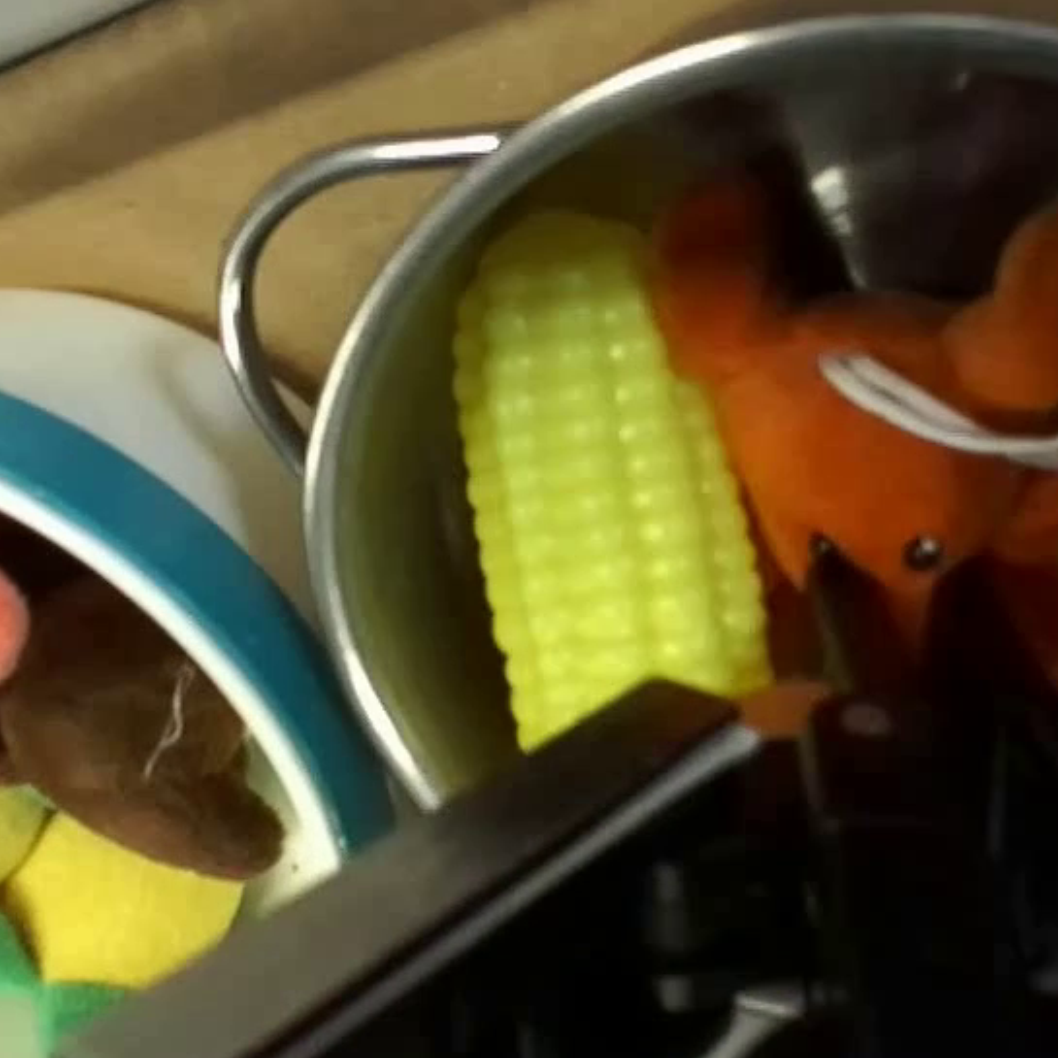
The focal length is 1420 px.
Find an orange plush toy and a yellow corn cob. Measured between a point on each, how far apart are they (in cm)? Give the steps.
Orange plush toy: at (886, 395), depth ≈ 15.3 cm
Yellow corn cob: at (600, 482), depth ≈ 16.0 cm
Gap in the image plane ≈ 3.2 cm
Depth gap = 16.0 - 15.3 = 0.7 cm
Straight-line distance = sqrt(gap in the image plane^2 + depth gap^2) = sqrt(3.2^2 + 0.7^2) = 3.3 cm
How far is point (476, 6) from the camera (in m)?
0.18
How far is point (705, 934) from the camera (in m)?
0.12
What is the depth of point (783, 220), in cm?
16.5
